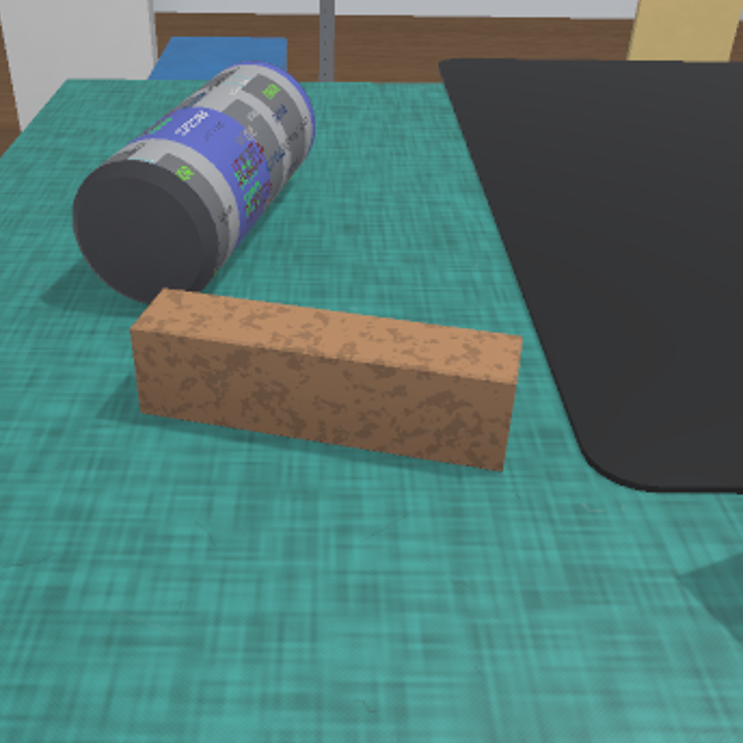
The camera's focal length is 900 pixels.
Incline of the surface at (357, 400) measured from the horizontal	90 degrees
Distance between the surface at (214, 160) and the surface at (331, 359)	0.11 m
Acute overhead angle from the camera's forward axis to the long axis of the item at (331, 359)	80 degrees
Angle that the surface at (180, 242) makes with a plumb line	0 degrees
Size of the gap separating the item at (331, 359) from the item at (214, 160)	0.03 m
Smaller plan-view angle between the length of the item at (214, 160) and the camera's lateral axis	78 degrees
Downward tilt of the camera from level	34 degrees
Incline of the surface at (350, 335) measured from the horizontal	0 degrees
